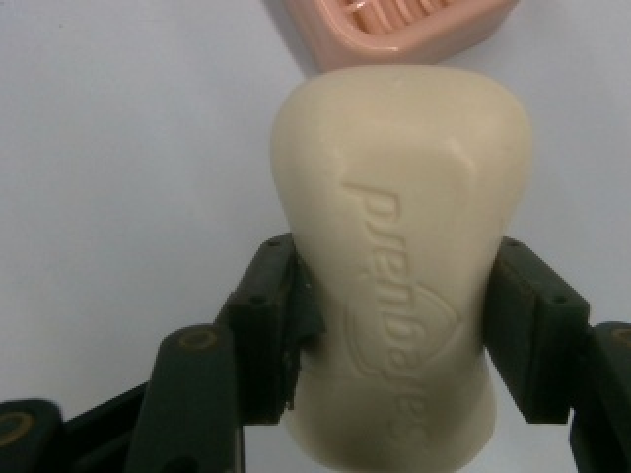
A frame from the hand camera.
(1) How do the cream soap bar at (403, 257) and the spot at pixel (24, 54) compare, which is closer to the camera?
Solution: the cream soap bar at (403, 257)
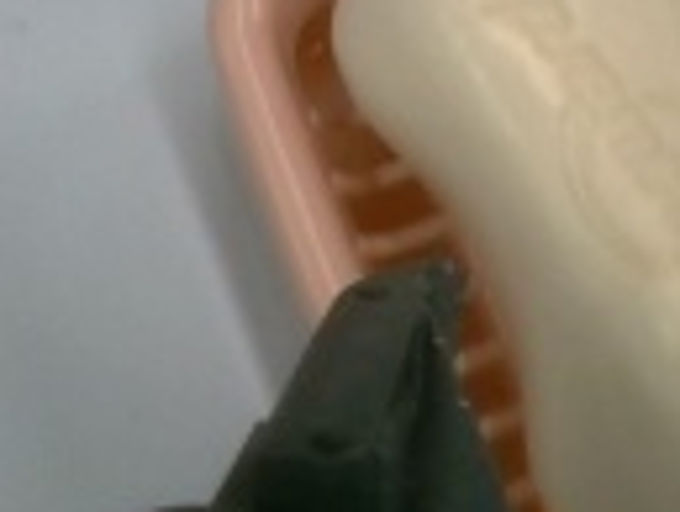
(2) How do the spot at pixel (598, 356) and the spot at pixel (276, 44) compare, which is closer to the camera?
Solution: the spot at pixel (598, 356)
